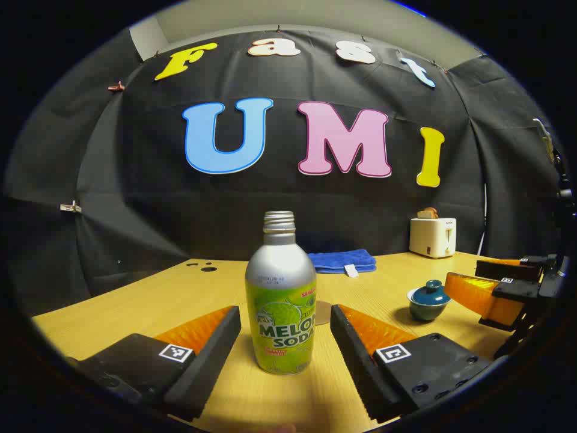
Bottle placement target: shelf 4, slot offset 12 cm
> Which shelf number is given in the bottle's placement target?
The placement target gives shelf 4.
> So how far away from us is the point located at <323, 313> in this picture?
29.6 cm.
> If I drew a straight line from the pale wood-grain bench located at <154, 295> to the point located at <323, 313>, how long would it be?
35.3 cm.
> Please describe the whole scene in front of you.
I'm looking through a wide-angle lens at a pale wooden table, with a bottle close to my gripper. Farther back there are a blue cloth, a cream toaster and a small dark teal lidded dish. A black curtain hung with large colorful letters covers the wall behind.
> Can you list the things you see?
I can see a bottle, a blue cloth, a toaster, a small lidded bowl, a table, a black curtain with colorful letters, and orange-and-black gripper fingers.
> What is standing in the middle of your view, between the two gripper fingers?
It is a silver-topped bottle with a green melon soda label.
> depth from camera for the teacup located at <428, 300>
19.6 cm.
